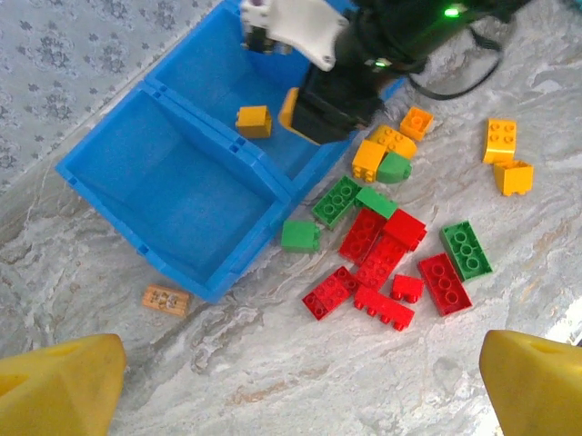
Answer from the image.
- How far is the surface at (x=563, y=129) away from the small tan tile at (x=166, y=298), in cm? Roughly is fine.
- 54 cm
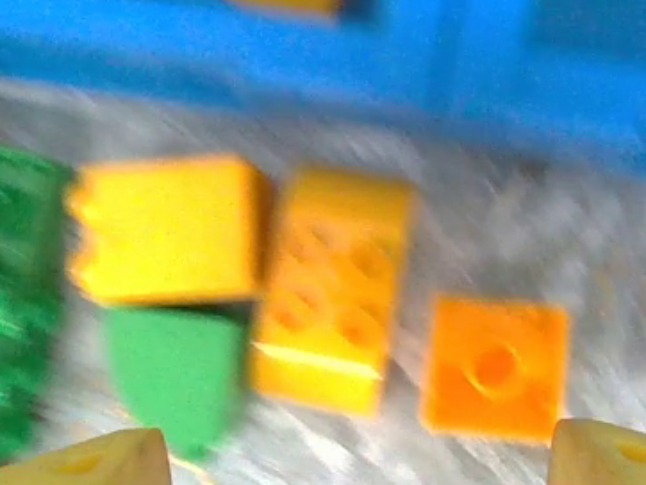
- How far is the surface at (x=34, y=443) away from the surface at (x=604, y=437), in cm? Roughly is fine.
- 16 cm
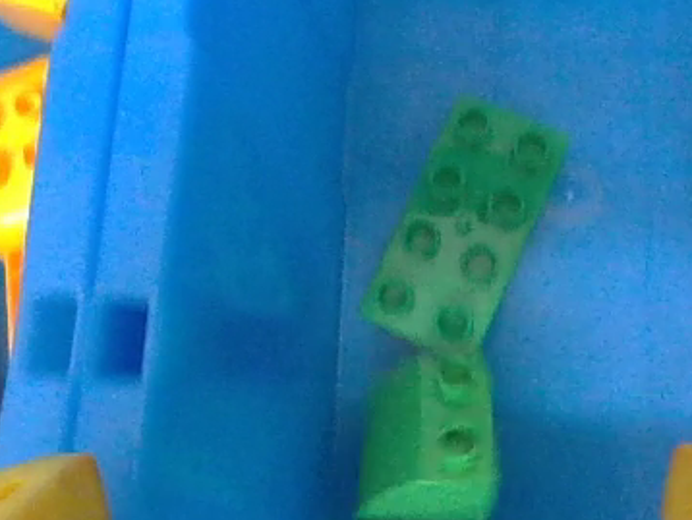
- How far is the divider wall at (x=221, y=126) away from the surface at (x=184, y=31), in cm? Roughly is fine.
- 2 cm
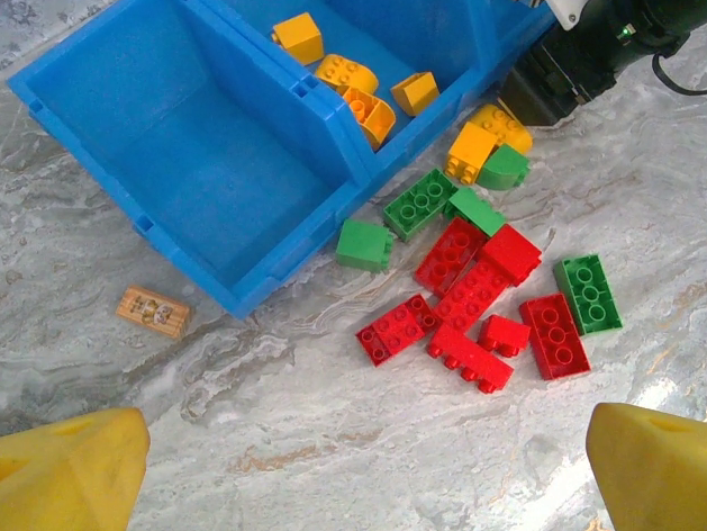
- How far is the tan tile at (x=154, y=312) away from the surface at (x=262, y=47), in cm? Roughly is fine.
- 23 cm
